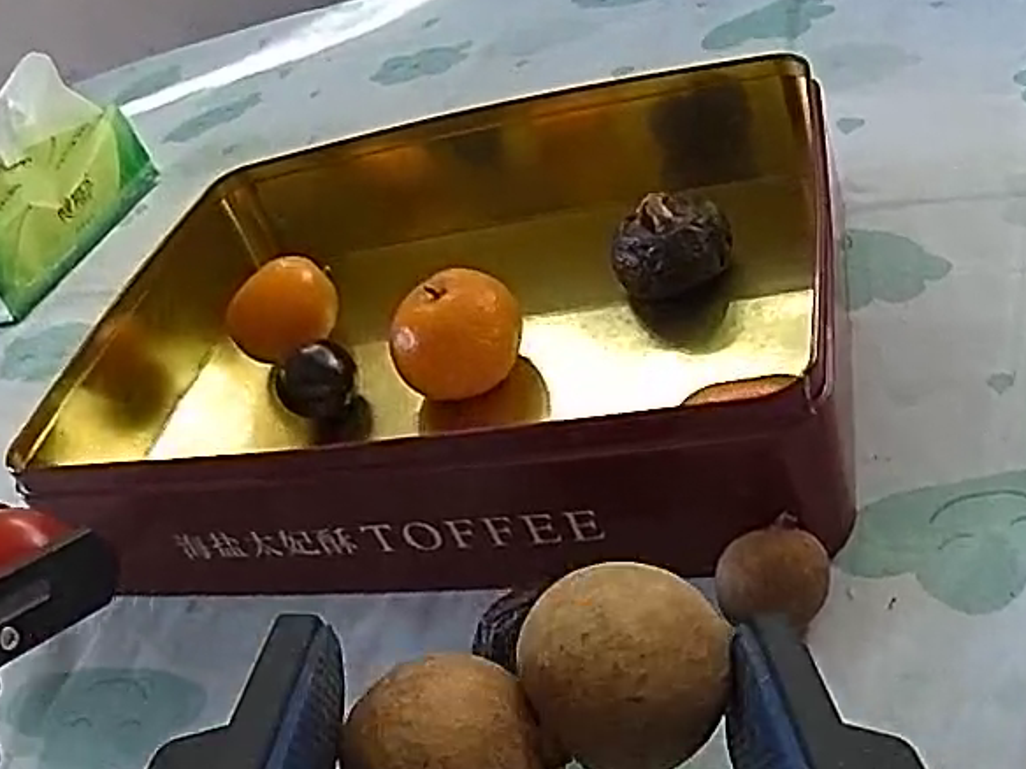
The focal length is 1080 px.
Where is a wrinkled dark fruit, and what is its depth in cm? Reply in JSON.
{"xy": [677, 239], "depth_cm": 32.4}
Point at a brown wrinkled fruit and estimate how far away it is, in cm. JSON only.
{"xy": [619, 650], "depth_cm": 11.1}
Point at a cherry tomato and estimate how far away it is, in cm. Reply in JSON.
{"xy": [13, 532], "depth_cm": 22.3}
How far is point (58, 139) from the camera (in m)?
0.523
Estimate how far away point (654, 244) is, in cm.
32.5
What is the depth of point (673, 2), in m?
0.550
